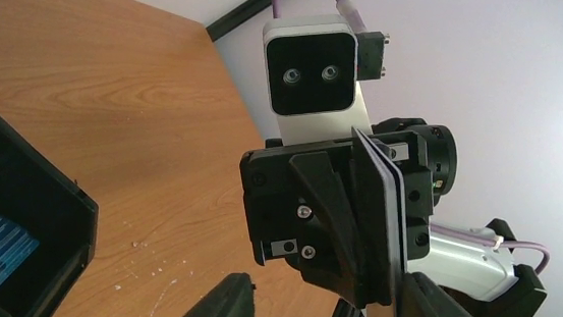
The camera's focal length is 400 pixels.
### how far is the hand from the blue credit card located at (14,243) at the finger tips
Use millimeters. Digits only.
332

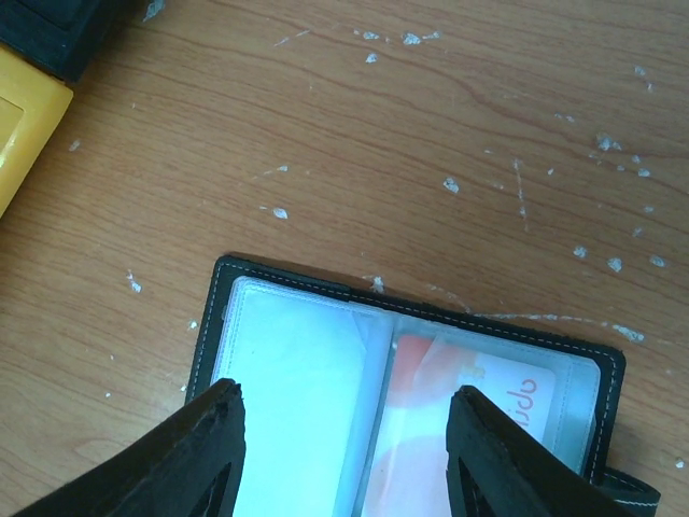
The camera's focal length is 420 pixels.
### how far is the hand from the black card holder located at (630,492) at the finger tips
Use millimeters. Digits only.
101

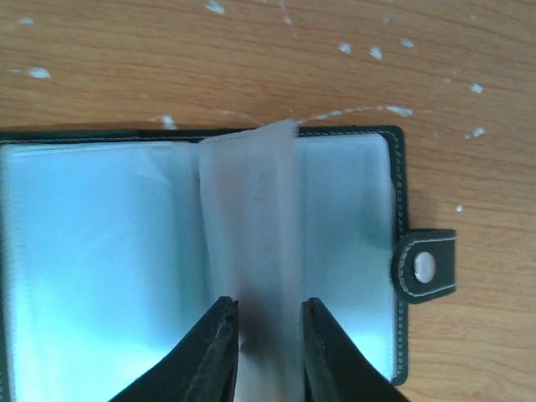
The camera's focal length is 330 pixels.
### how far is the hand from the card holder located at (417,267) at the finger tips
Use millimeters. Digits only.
46

